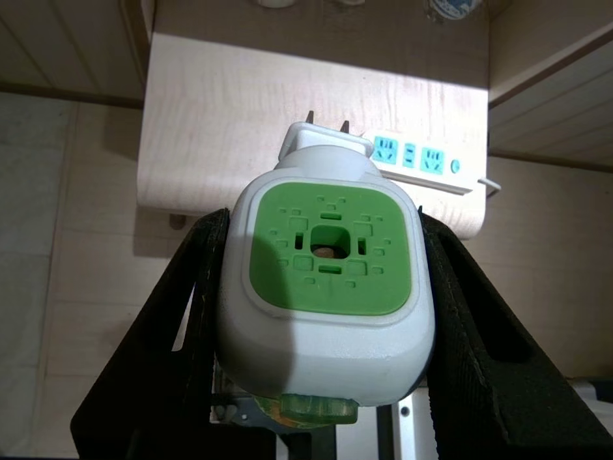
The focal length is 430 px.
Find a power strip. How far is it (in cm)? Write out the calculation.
Location: (419, 161)
Opposite edges: (415, 185), (427, 140)
Size in the image = √((427 - 415)² + (185 - 140)²) = 47 px
Actual size ≈ 5.9 cm
Depth = focal length × actual size / size in the image = 430 × 5.9 / 47 = 54.0 cm
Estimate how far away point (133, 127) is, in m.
1.264
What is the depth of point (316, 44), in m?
0.564
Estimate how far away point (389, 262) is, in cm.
9.6
